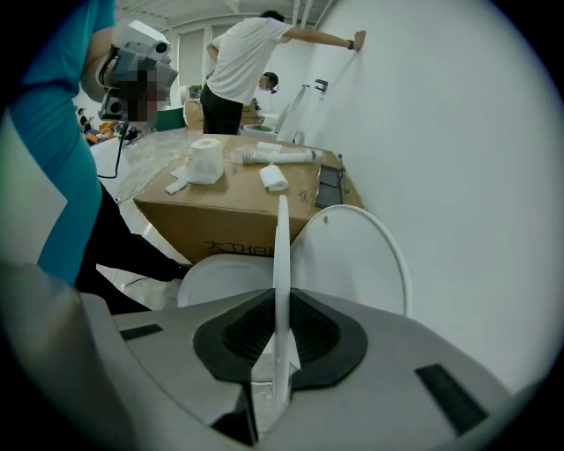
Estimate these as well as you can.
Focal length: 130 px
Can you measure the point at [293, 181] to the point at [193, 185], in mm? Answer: 355 millimeters.
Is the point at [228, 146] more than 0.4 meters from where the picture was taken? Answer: Yes.
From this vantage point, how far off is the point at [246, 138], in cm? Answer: 64.6 centimeters.
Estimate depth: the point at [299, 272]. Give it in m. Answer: 0.346 meters.
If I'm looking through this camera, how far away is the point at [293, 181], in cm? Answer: 48.6 centimeters.
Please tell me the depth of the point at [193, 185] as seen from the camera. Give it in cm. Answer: 38.0 centimeters.
